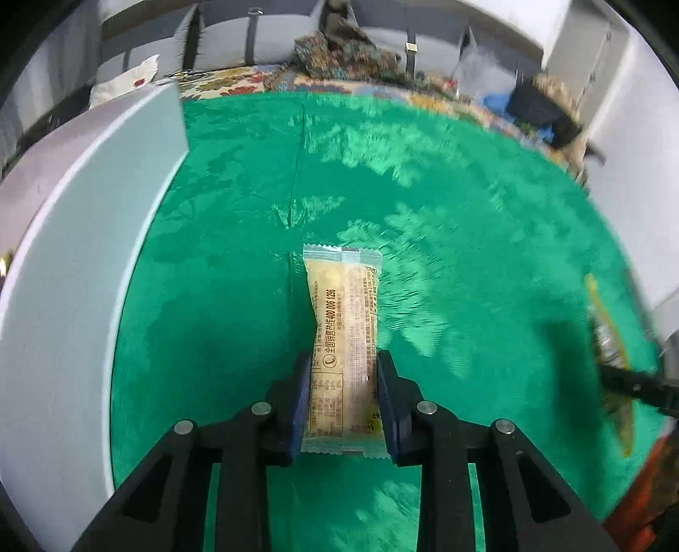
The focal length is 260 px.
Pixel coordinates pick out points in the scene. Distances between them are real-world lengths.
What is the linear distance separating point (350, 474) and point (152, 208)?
260mm

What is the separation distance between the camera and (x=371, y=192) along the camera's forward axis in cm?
23.7

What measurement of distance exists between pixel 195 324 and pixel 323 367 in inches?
3.67

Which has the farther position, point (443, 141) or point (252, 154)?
point (443, 141)

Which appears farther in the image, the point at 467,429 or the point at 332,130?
the point at 332,130

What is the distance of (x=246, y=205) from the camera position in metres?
0.207

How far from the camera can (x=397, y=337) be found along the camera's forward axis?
16.6cm

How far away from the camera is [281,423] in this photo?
7.2 centimetres

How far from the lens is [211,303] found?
0.519ft

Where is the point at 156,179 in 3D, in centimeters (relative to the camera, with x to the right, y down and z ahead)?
(-17.5, -10.6, 18.3)

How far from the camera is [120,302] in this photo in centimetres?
14.0

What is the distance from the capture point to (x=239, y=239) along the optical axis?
7.38 inches

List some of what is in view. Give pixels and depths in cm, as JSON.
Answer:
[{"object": "green patterned bedspread", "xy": [467, 237], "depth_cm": 22.7}, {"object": "pale yellow plastic-wrapped bar", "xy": [345, 352], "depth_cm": 12.0}]

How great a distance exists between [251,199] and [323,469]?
8.36 inches

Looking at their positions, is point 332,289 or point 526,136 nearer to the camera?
point 332,289

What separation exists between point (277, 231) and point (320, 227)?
1.36 inches

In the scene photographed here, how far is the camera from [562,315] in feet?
0.656

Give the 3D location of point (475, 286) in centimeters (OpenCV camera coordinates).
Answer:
(10.9, -0.5, 19.8)
